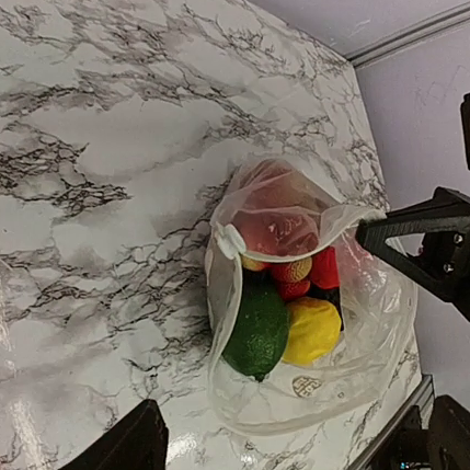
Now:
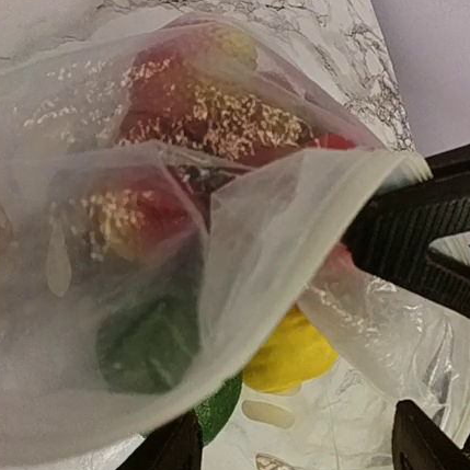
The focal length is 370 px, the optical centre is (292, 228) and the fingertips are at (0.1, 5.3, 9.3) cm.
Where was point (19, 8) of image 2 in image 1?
[164, 135]
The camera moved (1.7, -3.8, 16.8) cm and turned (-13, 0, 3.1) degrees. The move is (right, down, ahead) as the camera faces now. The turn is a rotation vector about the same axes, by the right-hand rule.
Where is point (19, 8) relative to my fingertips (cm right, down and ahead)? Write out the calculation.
Match in image 1: (164, 135)
Lens distortion: too large to triangulate
Depth by eye ≈ 13.5 cm
Right of the camera ≈ -14.6 cm
Down from the camera ≈ -11.7 cm
From the fingertips = (right, down, depth) − fingertips = (-14.6, -11.7, 13.5) − (0.1, 5.3, 9.3) = (-14.7, -17.0, 4.2) cm
Would closing now pinch that exact spot? no
